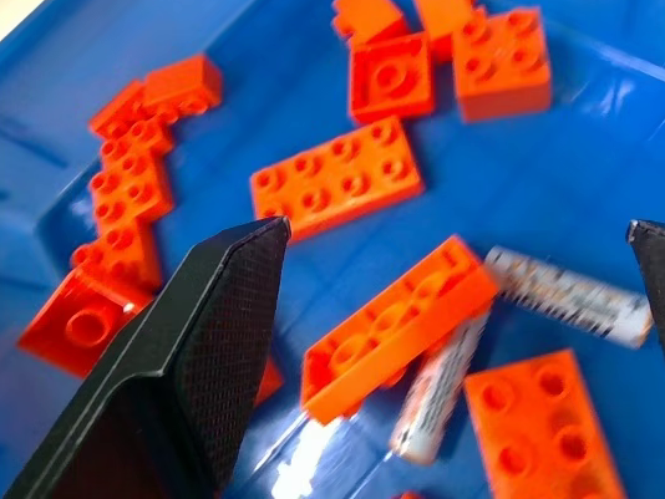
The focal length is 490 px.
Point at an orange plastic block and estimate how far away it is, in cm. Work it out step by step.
Location: (531, 406)
Opposite edges: (482, 453), (598, 422)
Size in pixels = √((598 - 482)² + (453 - 422)²) = 120 px
Physical size ≈ 3.1 cm
Distance from the camera = focal length · physical size / size in pixels = 490 · 3.1 / 120 = 12.7 cm
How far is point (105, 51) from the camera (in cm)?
20.9
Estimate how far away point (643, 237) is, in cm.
9.7
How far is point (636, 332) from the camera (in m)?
0.13
